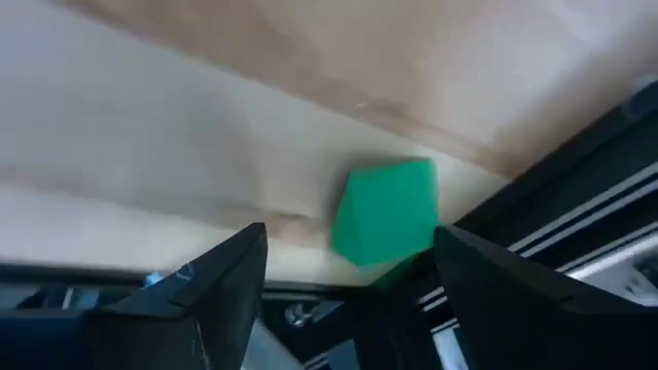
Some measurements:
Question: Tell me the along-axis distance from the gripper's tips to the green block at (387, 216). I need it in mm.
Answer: 7

